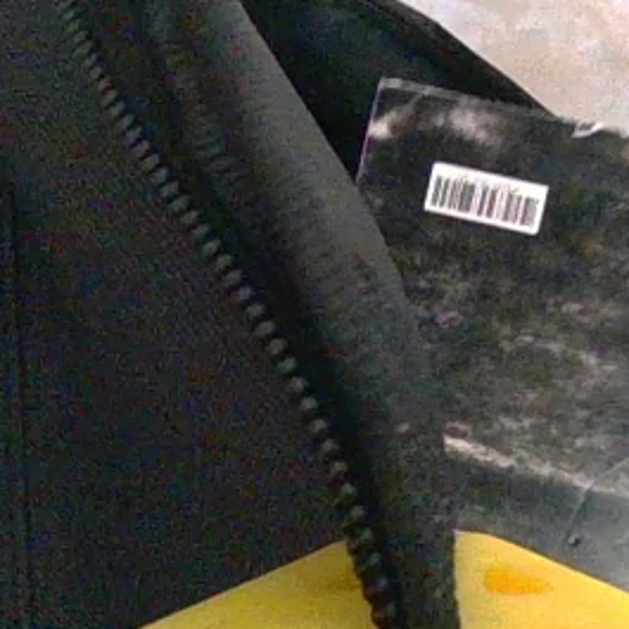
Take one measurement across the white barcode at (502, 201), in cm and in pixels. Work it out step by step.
Actual span ≈ 2.5 cm
Edge pixels: (429, 185), (542, 211)
Apparent span = √((542 - 429)² + (211 - 185)²) = 116 px
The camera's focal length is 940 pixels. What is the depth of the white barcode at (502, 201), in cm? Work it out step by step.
Depth = focal length · actual span / apparent span = 940 · 2.5 / 116 = 20.3 cm
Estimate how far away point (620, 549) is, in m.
0.197
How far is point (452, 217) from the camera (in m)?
0.202
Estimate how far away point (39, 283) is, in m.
0.282
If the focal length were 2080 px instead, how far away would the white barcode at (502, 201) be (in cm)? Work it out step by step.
Depth = focal length · actual span / apparent span = 2080 · 2.5 / 116 = 44.8 cm
